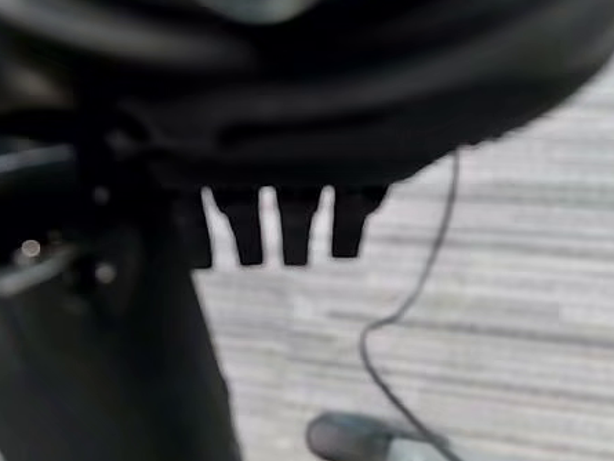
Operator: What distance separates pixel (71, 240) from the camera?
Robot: Around 6.0 centimeters
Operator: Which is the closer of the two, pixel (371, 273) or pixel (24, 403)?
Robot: Pixel (24, 403)
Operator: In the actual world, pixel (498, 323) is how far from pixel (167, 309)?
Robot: Around 58.9 centimeters
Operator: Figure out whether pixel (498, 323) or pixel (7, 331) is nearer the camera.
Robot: Pixel (7, 331)
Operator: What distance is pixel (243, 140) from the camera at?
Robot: Around 6.0 centimeters
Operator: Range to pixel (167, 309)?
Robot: Around 7.1 centimeters
